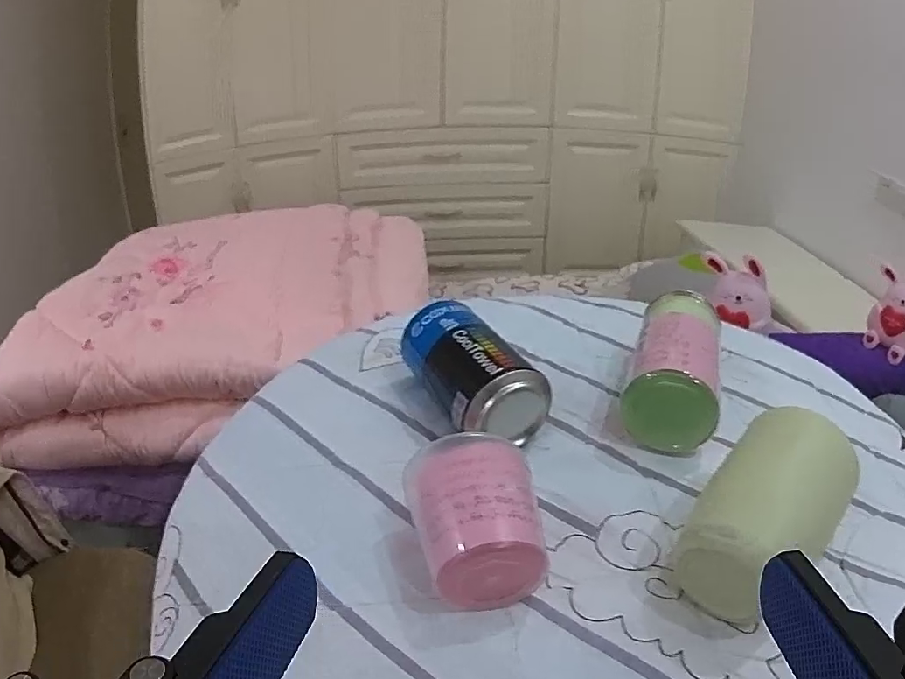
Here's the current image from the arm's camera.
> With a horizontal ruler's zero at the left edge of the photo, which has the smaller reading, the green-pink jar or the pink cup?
the pink cup
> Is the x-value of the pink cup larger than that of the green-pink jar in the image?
no
